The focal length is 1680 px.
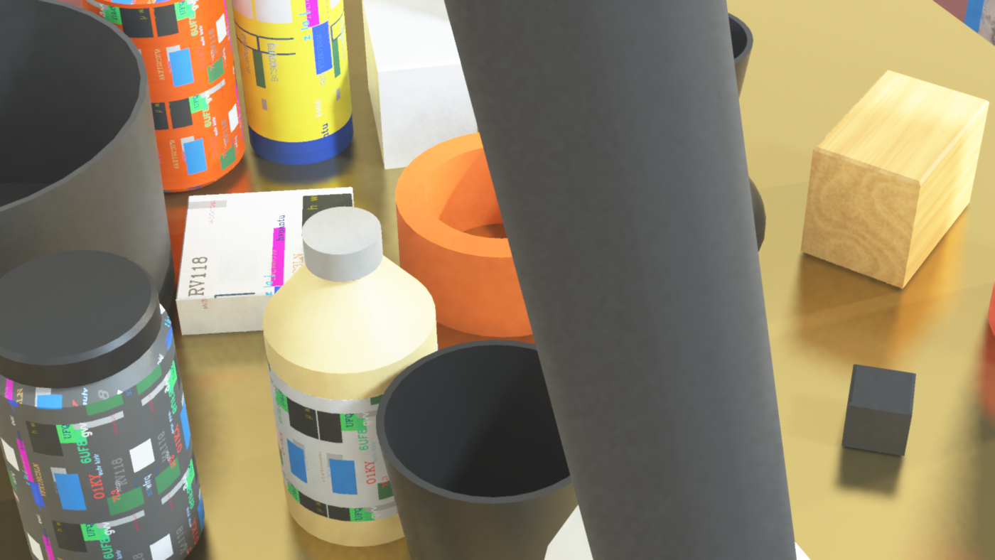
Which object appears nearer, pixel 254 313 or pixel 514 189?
pixel 514 189

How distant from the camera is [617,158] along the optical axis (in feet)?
1.10

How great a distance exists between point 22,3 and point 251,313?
0.20m

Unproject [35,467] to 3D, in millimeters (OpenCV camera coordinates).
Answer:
(-174, 71, 633)

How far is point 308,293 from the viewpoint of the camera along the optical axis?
0.64 metres

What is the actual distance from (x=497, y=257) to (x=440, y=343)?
0.06 metres

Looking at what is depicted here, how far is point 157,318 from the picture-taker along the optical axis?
62.8cm

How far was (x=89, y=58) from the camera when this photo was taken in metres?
0.83

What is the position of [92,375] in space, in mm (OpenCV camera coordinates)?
(-146, 34, 608)

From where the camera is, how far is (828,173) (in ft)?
2.65

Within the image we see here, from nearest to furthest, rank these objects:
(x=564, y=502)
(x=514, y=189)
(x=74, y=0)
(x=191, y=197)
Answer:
(x=514, y=189) → (x=564, y=502) → (x=191, y=197) → (x=74, y=0)

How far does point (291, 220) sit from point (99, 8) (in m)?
0.14

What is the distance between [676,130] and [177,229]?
1.874 feet

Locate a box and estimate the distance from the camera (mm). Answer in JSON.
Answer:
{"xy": [243, 254], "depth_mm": 814}

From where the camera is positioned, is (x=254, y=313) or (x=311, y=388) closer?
(x=311, y=388)

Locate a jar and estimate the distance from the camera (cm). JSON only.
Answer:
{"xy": [95, 412], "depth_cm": 61.4}

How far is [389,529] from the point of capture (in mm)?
694

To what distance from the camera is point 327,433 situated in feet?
2.16

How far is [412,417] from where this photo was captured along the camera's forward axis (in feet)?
2.11
